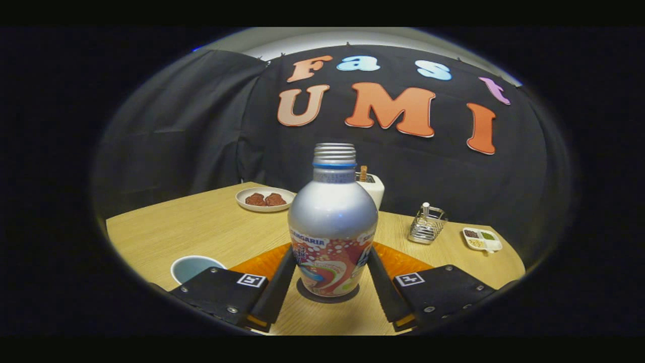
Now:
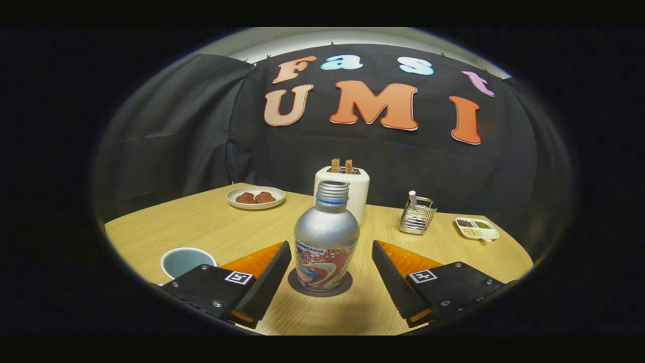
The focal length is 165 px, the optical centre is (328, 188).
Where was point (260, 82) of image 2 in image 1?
[275, 81]
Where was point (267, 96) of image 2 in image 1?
[281, 94]
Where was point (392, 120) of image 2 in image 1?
[409, 126]
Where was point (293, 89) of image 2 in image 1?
[308, 89]
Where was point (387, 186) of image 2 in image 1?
[399, 195]
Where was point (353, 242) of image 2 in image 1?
moved
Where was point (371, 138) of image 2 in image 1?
[386, 144]
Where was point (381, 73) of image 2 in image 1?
[399, 77]
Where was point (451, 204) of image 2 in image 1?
[460, 214]
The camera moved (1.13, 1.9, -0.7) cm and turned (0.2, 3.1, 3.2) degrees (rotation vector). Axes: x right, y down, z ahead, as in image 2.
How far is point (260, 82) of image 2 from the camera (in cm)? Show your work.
Same point in image 1: (275, 81)
Lens distortion: too large to triangulate
Estimated depth ≈ 72.2 cm
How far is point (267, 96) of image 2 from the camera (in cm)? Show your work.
Same point in image 1: (281, 94)
Lens distortion: too large to triangulate
Estimated depth ≈ 73.9 cm
